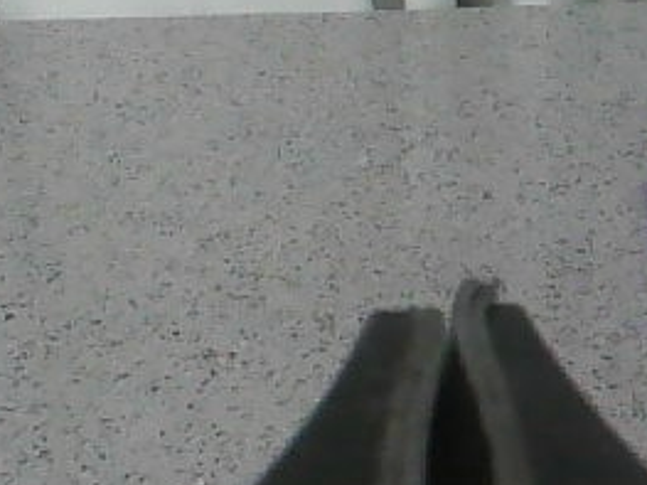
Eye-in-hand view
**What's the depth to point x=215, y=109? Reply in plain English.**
From where the picture was taken, point x=215, y=109 is about 0.558 metres away.

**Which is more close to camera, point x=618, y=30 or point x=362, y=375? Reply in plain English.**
Of point x=618, y=30 and point x=362, y=375, the one in front from the camera's view is point x=362, y=375.

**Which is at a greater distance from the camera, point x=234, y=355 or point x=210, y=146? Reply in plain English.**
Of point x=234, y=355 and point x=210, y=146, the more distant from the viewpoint is point x=210, y=146.

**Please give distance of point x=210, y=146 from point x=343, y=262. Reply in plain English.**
A string stretched from point x=210, y=146 to point x=343, y=262 would measure 0.102 metres.

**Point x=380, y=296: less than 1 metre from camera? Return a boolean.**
true

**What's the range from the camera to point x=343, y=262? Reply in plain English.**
Point x=343, y=262 has a depth from the camera of 0.468 metres.

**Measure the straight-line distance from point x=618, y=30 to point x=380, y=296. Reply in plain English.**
Taking depth into account, point x=618, y=30 and point x=380, y=296 are 0.222 metres apart.

